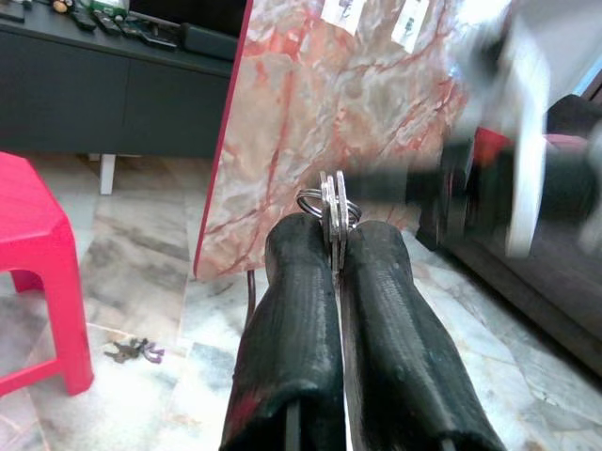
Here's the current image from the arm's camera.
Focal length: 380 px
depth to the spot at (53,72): 99.1 centimetres
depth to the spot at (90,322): 94.6 centimetres
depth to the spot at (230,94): 69.0 centimetres
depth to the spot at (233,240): 87.8 centimetres
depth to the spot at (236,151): 75.5 centimetres
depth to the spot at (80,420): 77.0 centimetres
